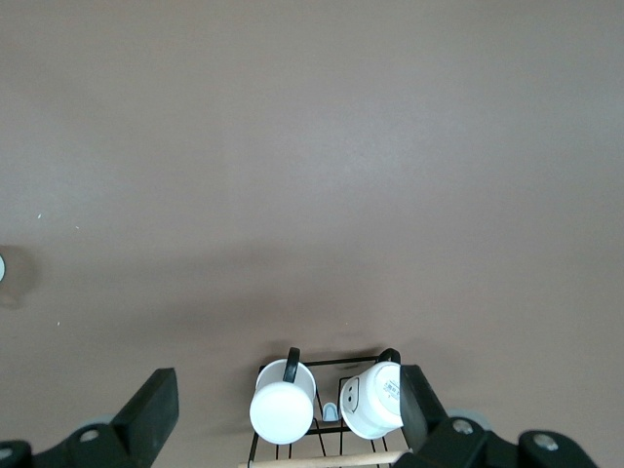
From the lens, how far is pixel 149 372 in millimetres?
656

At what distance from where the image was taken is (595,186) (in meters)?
0.626

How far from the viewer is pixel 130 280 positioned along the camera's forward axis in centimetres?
63.5

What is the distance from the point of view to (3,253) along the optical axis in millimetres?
625

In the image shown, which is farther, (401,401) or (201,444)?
(201,444)

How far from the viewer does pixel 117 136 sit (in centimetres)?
60.5

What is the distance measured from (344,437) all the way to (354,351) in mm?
155

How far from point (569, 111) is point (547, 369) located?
44.4 centimetres

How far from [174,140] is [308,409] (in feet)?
1.499

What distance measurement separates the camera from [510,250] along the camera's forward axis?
638 mm

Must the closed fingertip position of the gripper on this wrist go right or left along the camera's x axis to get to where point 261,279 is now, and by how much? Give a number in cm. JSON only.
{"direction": "left", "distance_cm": 7.8}

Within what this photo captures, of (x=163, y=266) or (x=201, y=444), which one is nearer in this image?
(x=163, y=266)

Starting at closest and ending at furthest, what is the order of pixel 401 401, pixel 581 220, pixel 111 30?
pixel 401 401, pixel 111 30, pixel 581 220

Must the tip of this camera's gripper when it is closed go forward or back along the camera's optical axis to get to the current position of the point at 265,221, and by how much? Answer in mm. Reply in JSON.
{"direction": "forward", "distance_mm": 462}

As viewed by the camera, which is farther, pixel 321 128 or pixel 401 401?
pixel 321 128

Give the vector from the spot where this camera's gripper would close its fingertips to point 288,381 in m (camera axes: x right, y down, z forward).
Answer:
(-0.026, 0.144, 0.360)

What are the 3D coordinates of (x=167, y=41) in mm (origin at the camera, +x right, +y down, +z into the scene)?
(-232, -305, 588)

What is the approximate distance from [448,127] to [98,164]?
0.573 m

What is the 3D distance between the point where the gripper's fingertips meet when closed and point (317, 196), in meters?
0.475

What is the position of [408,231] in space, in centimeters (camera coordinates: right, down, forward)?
(15.6, -0.7, 63.2)

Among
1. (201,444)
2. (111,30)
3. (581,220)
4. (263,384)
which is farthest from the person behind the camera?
(201,444)

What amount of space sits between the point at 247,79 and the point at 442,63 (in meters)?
0.312

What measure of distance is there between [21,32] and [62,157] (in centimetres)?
19.6

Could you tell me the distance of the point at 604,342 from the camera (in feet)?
2.167

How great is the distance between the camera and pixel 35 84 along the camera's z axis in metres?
0.594

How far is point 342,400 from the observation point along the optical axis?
0.571 meters

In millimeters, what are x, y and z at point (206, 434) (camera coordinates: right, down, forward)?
(-194, 357, 672)
